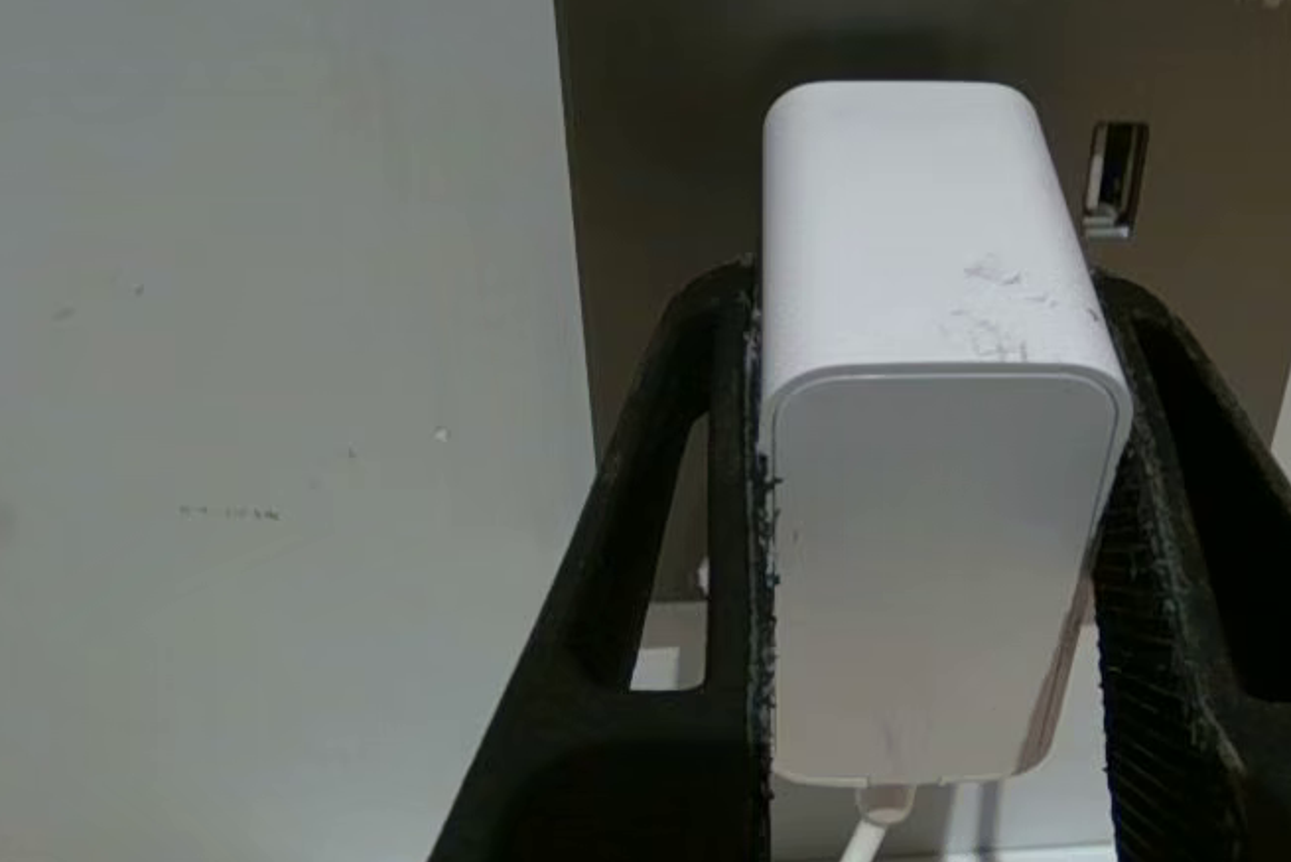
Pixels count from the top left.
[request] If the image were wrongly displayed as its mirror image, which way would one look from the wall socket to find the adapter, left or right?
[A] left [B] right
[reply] A
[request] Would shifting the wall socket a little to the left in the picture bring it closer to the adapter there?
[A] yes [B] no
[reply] B
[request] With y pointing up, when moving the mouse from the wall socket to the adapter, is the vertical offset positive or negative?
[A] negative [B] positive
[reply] A
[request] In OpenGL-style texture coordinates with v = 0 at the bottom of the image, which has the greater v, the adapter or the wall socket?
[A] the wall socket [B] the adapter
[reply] A
